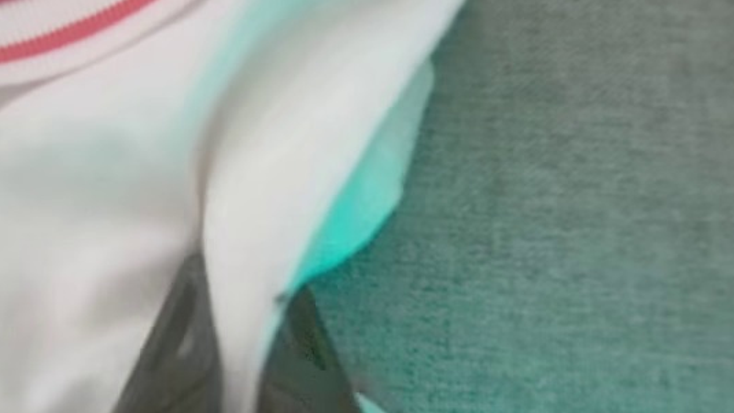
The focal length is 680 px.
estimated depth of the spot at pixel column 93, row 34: 0.091 m
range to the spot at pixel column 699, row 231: 0.105 m
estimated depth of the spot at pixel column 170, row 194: 0.089 m
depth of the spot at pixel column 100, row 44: 0.090 m
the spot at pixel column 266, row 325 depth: 0.080 m
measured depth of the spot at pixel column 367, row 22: 0.092 m
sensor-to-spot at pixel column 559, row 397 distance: 0.097 m
